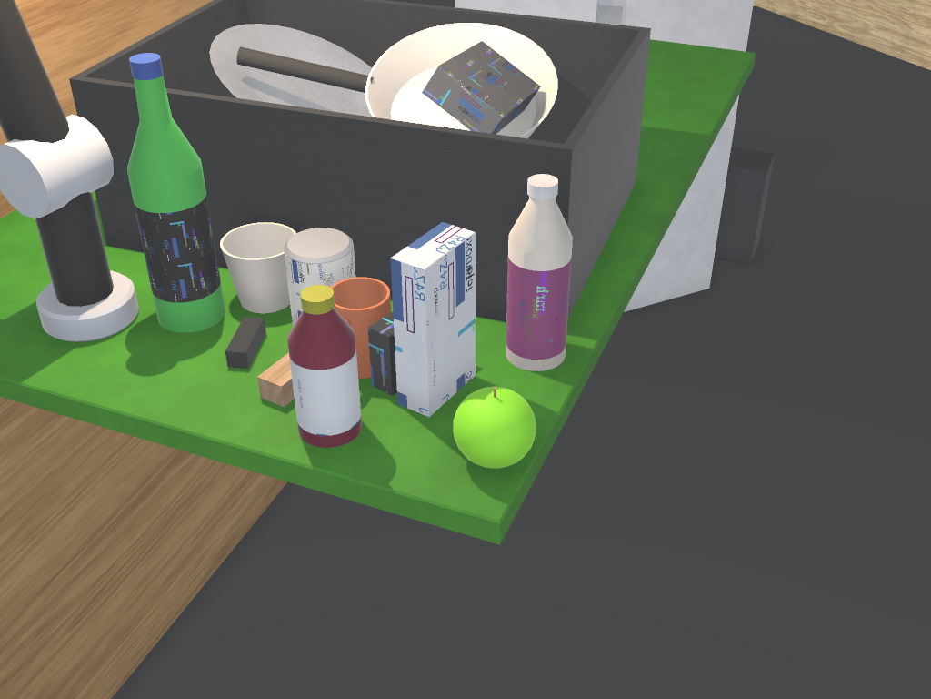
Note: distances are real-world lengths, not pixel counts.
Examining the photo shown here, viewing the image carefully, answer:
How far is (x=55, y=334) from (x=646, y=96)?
3.419 feet

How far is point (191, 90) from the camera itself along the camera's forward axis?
4.666 feet

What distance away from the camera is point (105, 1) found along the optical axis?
1.48 meters

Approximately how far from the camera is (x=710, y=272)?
3003 millimetres

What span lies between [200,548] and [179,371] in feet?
3.45

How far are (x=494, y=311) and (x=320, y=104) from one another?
16.45 inches

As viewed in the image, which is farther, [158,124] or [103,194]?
[103,194]

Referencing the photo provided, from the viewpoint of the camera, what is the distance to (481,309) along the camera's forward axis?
3.890ft

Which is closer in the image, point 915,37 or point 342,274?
point 342,274

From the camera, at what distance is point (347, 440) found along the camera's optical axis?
1.01 metres

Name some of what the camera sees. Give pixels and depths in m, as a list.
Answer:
- box (481, 89): 1.189 m
- bottle (172, 209): 1.081 m

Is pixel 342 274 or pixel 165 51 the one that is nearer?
pixel 342 274

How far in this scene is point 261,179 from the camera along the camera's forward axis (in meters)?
1.19

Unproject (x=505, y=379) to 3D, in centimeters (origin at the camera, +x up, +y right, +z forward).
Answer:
(-3.2, 4.2, 109.3)

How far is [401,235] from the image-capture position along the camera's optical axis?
3.827 feet

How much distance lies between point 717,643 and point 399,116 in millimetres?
1221

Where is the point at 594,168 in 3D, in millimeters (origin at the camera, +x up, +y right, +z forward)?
(202, 144, 1166)

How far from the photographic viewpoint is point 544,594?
6.847 ft
